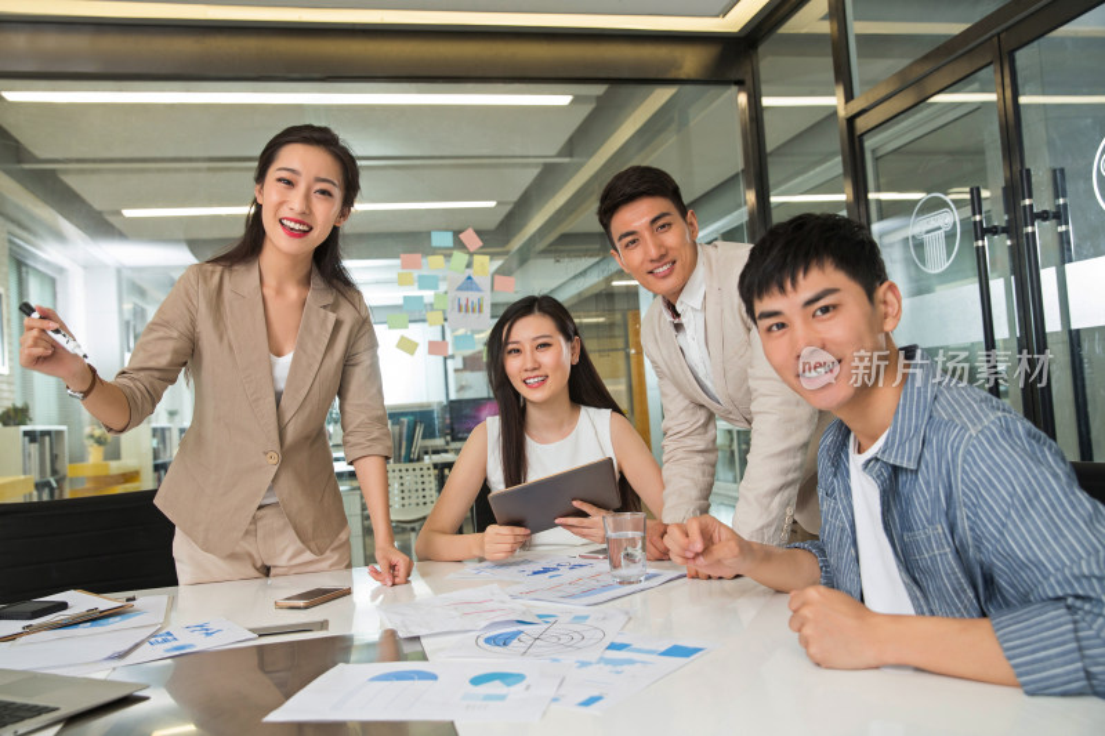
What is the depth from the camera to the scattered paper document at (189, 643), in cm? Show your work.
Edges: (119, 661), (256, 634)
Actual size across the view ~ 20.8 cm
Size in pixels = sqrt((256 - 119)**2 + (661 - 634)**2) = 140 px
Focal length ~ 830 px
Depth = focal length * actual size / size in pixels = 830 * 20.8 / 140 = 123.3 cm
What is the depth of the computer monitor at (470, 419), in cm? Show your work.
Edges: (448, 412), (497, 412)
Actual size across the view ~ 22.9 cm
Size in pixels = 497 - 448 = 49 px
Depth = focal length * actual size / size in pixels = 830 * 22.9 / 49 = 387.9 cm
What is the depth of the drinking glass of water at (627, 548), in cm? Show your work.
Edges: (624, 512), (625, 584)
Actual size across the view ~ 12.4 cm
Size in pixels = sqrt((625 - 624)**2 + (584 - 512)**2) = 72 px
Depth = focal length * actual size / size in pixels = 830 * 12.4 / 72 = 142.9 cm
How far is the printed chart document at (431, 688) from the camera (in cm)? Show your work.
Edges: (298, 692), (558, 690)
Actual size across the view ~ 28.4 cm
Size in pixels = sqrt((558 - 298)**2 + (692 - 690)**2) = 260 px
Depth = focal length * actual size / size in pixels = 830 * 28.4 / 260 = 90.7 cm
